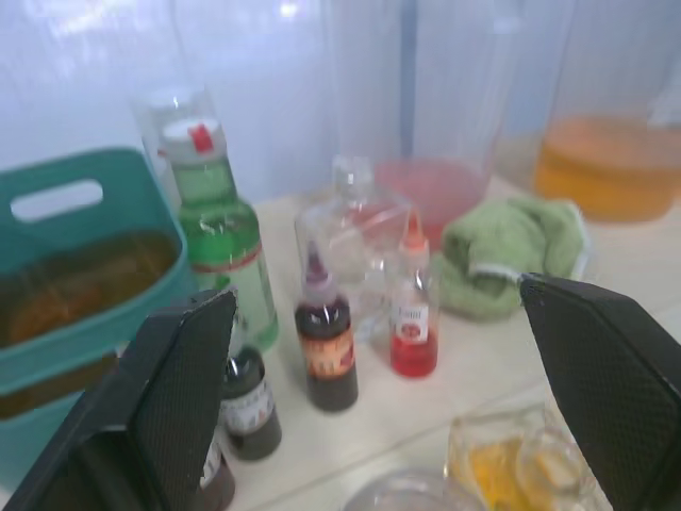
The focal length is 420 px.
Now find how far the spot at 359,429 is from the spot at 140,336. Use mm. 264
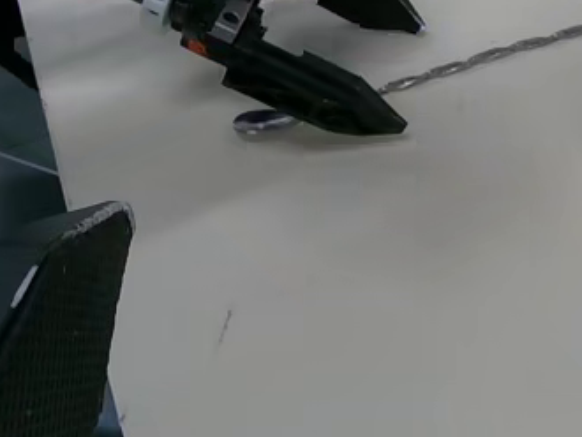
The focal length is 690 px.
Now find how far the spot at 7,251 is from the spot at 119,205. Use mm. 28
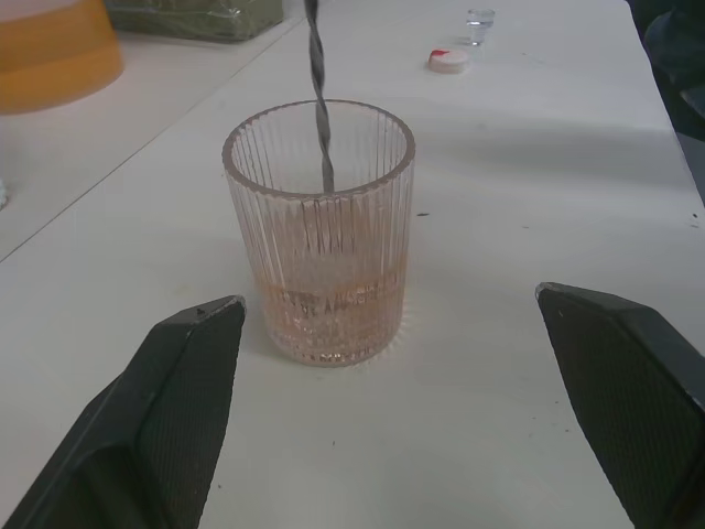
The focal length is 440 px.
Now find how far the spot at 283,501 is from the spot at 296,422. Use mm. 30
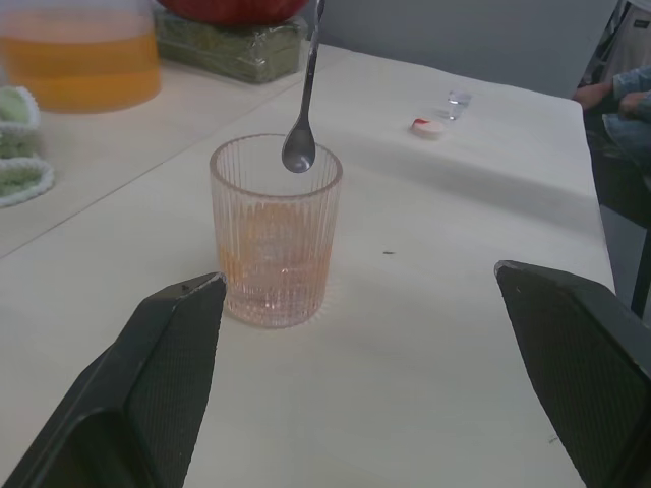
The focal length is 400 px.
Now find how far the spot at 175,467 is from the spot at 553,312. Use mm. 75
